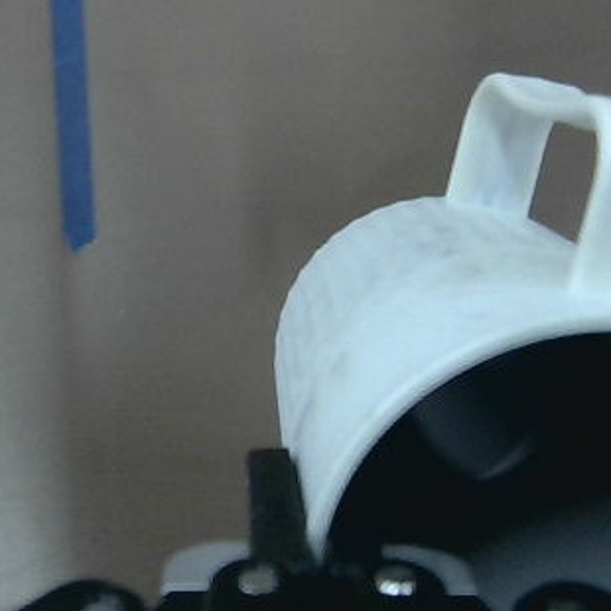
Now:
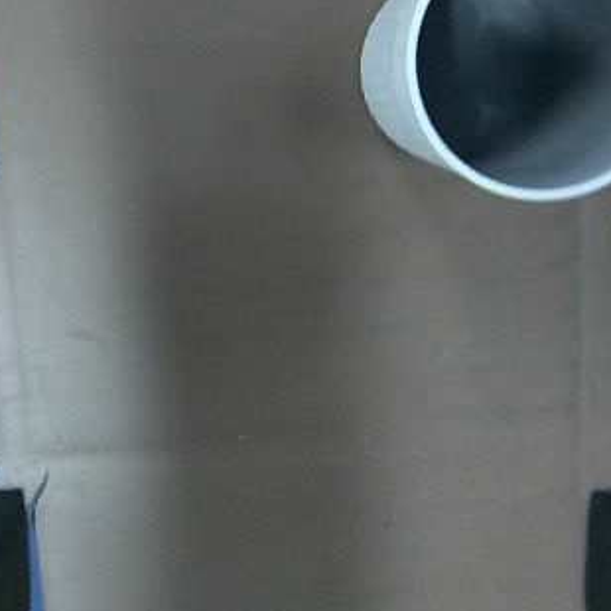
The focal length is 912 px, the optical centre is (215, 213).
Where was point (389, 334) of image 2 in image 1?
hidden
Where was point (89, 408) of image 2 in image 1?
out of view
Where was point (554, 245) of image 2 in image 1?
out of view
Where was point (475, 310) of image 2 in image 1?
out of view
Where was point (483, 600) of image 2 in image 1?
out of view
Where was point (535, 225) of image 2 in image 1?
out of view
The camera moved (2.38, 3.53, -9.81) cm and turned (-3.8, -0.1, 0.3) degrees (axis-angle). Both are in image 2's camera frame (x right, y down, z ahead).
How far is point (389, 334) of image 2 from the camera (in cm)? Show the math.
Match in image 1: hidden, so can't triangulate
Depth by eye ~ 38.3 cm
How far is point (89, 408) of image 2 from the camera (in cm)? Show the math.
Match in image 1: out of view, so can't triangulate
Depth by eye ~ 38.9 cm
